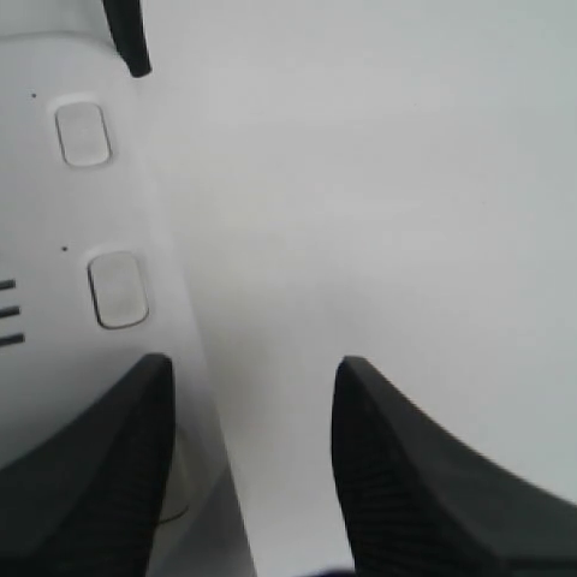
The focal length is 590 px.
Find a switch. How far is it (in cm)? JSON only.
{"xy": [116, 273], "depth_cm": 14.1}
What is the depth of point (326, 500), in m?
0.16
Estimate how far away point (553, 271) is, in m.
0.19
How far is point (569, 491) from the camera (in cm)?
16.8
